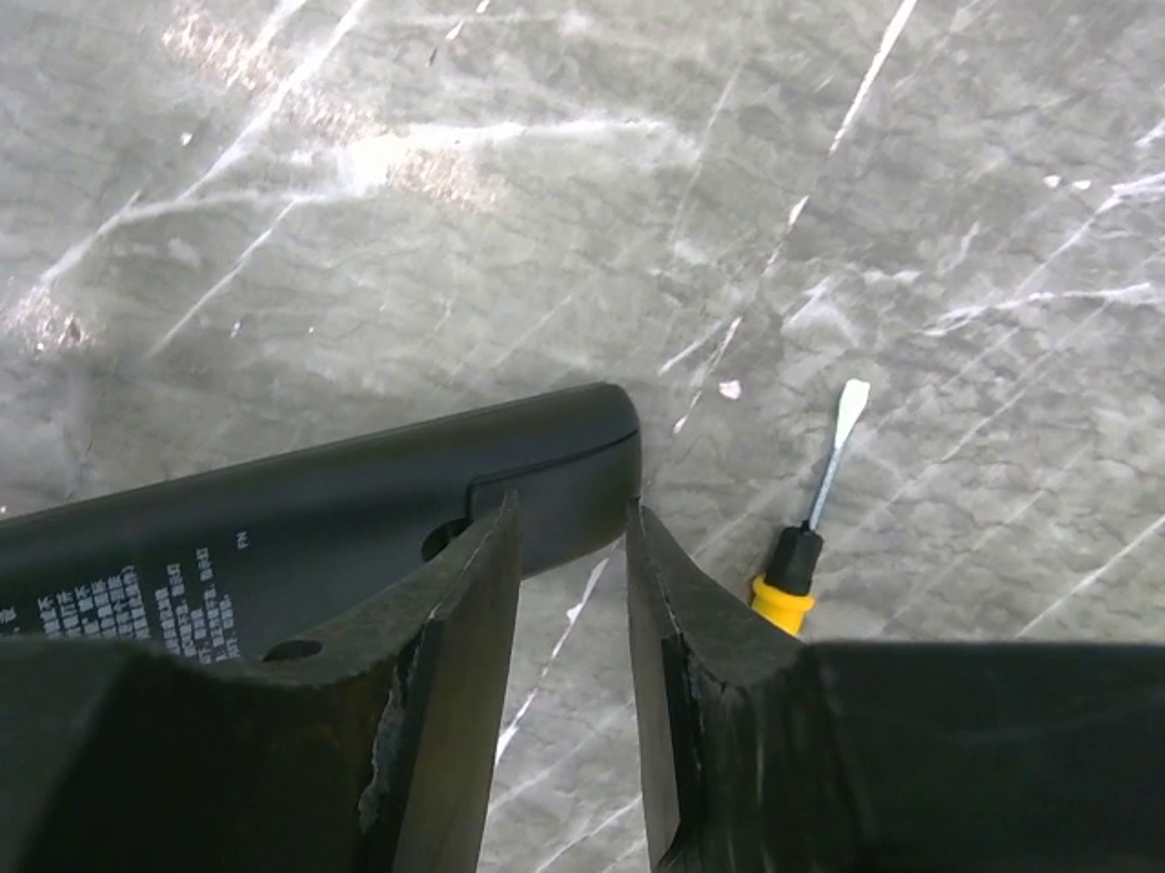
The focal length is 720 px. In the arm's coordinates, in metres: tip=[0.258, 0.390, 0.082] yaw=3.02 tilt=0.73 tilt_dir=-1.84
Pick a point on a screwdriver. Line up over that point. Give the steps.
Screwdriver: at (783, 599)
Where the gripper would land: (560, 487)
Offset right in the picture ≈ 0.070 m
Offset up in the picture ≈ -0.043 m
Picture right, in the arm's axes = (cos(yaw), sin(yaw)) = (cos(3.02), sin(3.02)) = (-0.993, 0.121)
Picture up, in the arm's axes = (-sin(yaw), cos(yaw)) = (-0.121, -0.993)
Move = offset right × picture right + offset up × picture up = 0.070 × (-0.993, 0.121) + (-0.043) × (-0.121, -0.993) = (-0.064, 0.051) m
Goal = tip + move = (0.258, 0.390) + (-0.064, 0.051) = (0.194, 0.441) m
Distance to move = √((-0.064)² + 0.051²) = 0.082 m
Lined up before moving (within 0.02 m)? 0.082 ≥ 0.02, so no
